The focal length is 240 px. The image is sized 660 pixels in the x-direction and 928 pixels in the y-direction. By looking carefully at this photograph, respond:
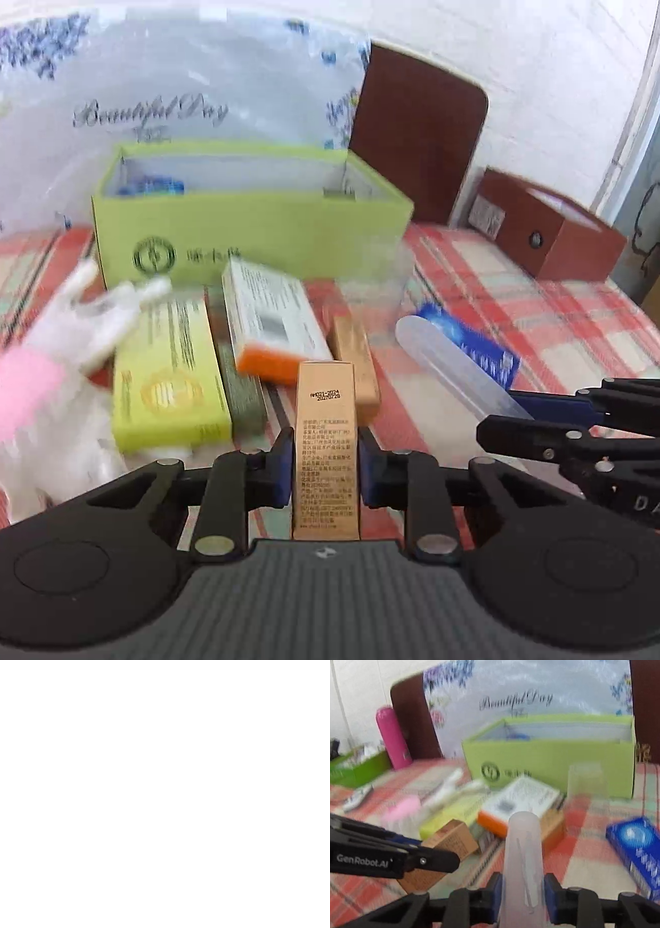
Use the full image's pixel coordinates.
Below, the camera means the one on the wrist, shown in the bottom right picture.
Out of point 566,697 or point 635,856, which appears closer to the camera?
point 635,856

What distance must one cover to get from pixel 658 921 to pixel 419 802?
1.182 ft

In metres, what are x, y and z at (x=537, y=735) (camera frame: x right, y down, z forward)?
(0.087, -0.126, 0.504)

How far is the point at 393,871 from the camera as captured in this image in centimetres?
13.4

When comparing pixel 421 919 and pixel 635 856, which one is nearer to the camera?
pixel 421 919

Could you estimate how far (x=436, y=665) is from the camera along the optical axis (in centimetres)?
56.2

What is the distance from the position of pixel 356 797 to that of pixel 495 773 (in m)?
0.37

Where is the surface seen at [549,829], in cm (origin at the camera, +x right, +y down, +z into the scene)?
(6.1, 3.9, 26.4)

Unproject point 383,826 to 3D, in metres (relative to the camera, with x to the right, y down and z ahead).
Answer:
(-0.174, 0.046, 0.346)

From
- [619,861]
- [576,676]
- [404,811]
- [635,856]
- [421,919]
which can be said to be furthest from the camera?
[576,676]

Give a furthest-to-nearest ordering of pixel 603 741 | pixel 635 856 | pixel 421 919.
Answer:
pixel 603 741
pixel 635 856
pixel 421 919

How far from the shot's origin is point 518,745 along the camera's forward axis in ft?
1.18

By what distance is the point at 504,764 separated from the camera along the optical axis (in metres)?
0.39

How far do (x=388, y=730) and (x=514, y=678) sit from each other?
39.3cm

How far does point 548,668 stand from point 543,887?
433 millimetres

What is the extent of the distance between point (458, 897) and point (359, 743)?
1028 millimetres

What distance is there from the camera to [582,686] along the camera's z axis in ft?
1.35

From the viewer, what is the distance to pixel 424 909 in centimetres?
7.8

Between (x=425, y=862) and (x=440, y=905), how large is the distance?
0.293ft

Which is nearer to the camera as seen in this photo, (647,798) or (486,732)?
(647,798)

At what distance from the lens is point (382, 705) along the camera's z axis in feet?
2.39

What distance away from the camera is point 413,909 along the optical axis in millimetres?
74

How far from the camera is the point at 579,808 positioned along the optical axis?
0.921 ft
